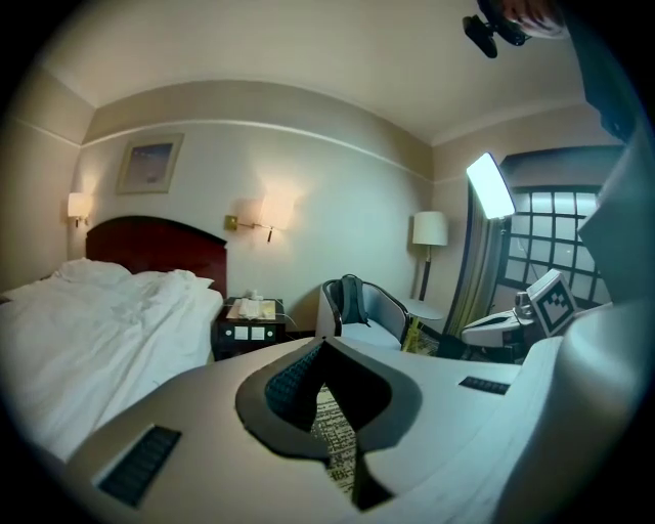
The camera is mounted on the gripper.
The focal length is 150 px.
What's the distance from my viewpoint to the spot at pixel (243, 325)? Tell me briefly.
Roughly 95.7 cm from the viewpoint.
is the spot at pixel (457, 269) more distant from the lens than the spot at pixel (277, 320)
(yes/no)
Yes.
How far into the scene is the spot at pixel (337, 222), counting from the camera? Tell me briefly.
Approximately 158.5 cm.
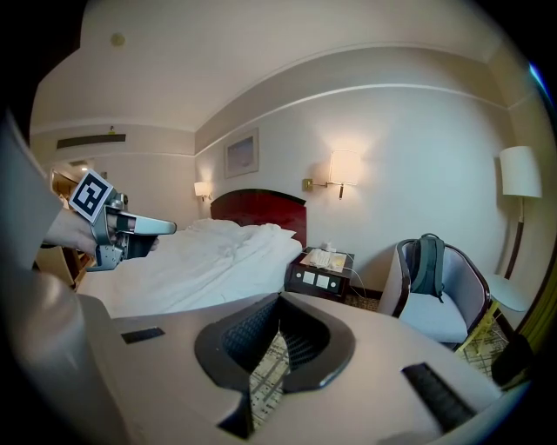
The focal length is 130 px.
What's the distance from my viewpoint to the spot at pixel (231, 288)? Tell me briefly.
Roughly 67.0 cm from the viewpoint.
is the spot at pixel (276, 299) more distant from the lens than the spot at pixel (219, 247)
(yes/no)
No.
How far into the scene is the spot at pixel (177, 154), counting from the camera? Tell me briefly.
Approximately 233.8 cm.
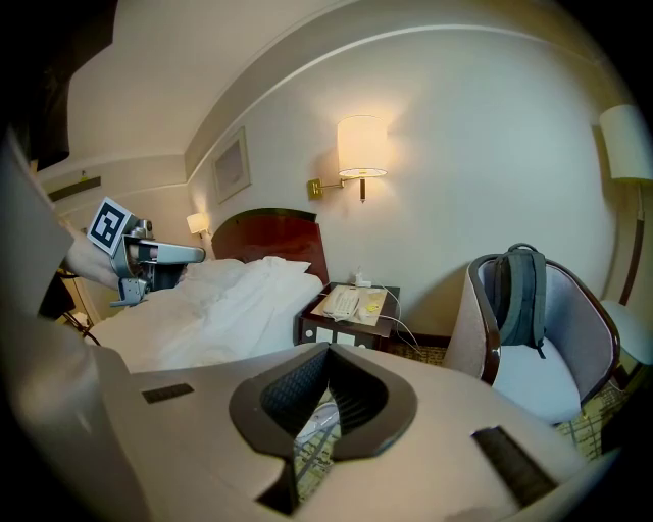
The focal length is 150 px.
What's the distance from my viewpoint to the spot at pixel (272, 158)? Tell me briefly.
Roughly 107.3 cm from the viewpoint.
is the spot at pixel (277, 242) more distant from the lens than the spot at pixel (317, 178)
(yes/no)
Yes.
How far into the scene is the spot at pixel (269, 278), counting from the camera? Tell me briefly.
Approximately 92.4 cm.
